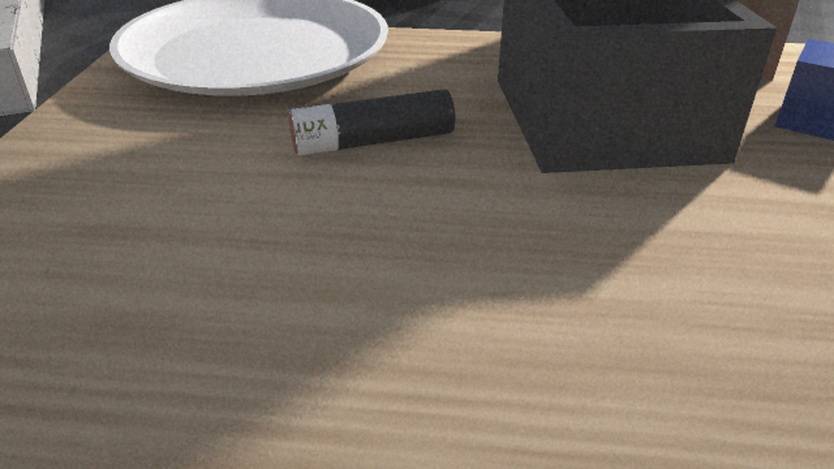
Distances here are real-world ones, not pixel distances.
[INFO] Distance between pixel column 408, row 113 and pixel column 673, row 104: 99 mm
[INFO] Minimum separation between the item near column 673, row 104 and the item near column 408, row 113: 29 mm
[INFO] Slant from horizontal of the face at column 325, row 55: 0 degrees
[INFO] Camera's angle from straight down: 54 degrees
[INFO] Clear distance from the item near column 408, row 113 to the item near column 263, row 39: 29 mm
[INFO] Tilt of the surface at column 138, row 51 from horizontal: 27 degrees
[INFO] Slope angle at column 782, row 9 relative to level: 90 degrees
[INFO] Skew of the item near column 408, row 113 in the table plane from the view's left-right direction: 18 degrees
